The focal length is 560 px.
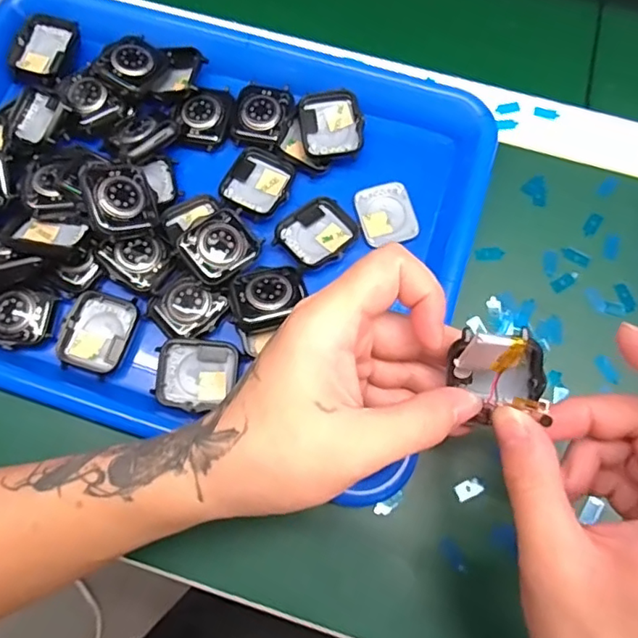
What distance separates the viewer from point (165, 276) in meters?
0.32

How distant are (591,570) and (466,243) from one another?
0.569 feet

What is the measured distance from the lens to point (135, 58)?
0.34m

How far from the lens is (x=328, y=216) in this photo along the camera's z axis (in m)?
0.34

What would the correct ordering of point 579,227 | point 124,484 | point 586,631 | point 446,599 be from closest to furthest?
point 586,631
point 124,484
point 446,599
point 579,227

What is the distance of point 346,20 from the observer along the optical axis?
0.57 m

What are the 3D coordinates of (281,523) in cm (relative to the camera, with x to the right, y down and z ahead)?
(-2.0, 10.8, 30.2)

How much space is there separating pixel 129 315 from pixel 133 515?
0.13 metres

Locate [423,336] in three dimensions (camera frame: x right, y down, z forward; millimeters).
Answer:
(42, 6, 221)

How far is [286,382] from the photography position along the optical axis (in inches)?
8.33

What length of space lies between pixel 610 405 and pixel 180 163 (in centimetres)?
26.8

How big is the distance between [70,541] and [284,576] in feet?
0.37

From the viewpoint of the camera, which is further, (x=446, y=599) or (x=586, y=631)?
(x=446, y=599)

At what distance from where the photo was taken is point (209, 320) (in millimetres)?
316

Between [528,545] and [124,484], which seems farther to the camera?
[124,484]

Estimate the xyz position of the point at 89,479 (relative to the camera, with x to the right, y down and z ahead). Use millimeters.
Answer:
(-95, 66, 235)

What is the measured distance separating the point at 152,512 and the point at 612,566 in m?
0.17

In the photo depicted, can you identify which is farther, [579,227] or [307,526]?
[579,227]

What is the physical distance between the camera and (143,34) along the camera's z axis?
0.36 m

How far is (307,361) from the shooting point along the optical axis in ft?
0.69

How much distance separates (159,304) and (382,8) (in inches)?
16.78

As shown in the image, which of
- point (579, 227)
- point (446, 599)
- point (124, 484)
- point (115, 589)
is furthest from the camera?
point (115, 589)

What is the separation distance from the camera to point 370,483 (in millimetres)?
281
